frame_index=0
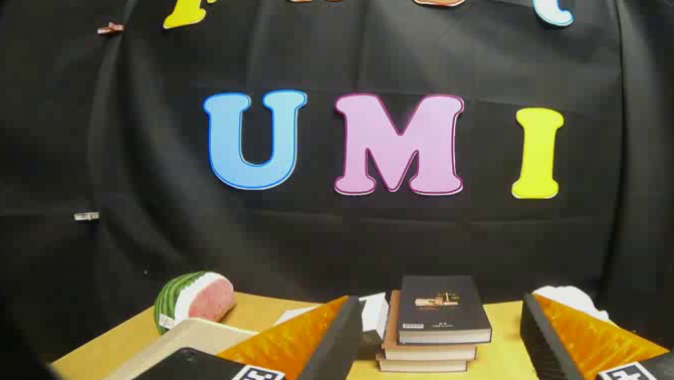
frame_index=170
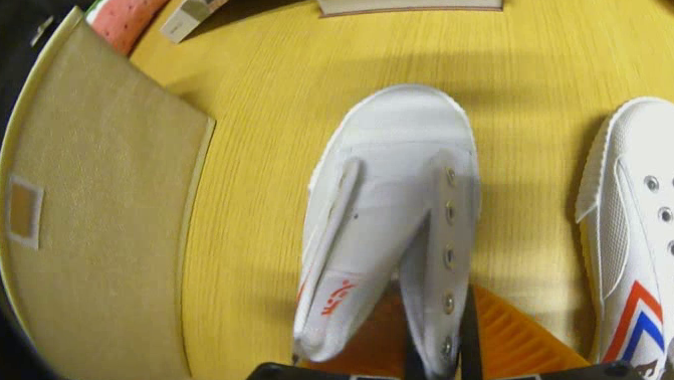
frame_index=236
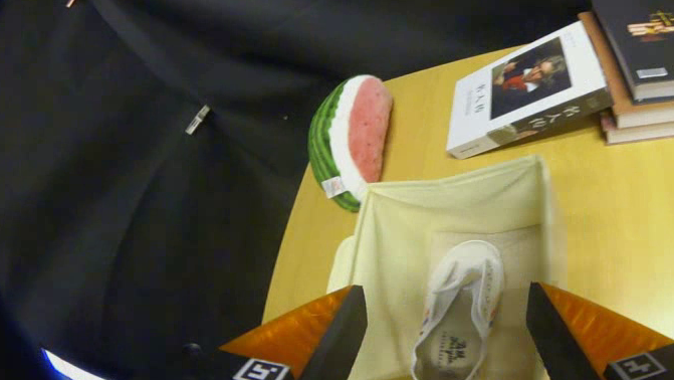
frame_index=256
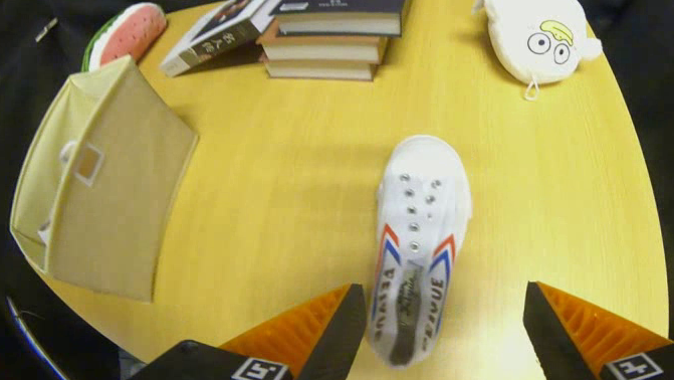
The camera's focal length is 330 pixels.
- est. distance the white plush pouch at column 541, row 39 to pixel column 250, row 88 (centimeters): 42.2
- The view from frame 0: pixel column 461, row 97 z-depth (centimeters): 83.8
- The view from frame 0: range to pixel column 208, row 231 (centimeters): 99.4
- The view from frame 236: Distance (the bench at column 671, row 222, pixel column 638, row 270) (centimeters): 8.3
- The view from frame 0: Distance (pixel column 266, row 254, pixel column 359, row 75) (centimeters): 65.1
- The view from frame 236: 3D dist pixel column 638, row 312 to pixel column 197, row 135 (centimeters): 112.9
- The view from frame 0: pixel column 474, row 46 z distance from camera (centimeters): 81.2
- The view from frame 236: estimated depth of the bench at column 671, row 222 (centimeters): 23.6
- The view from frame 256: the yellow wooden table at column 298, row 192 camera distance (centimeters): 38.0
